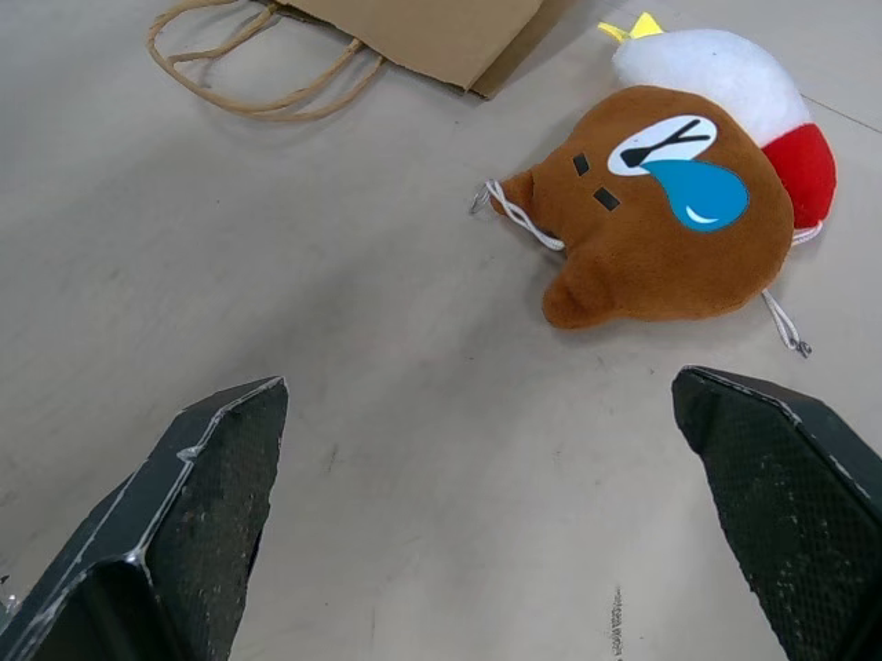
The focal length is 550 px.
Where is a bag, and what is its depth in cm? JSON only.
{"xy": [470, 44], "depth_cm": 26.4}
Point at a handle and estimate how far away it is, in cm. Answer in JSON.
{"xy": [255, 110], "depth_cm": 25.6}
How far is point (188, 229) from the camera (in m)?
0.223
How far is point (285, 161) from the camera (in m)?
0.243
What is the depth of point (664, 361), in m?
0.203
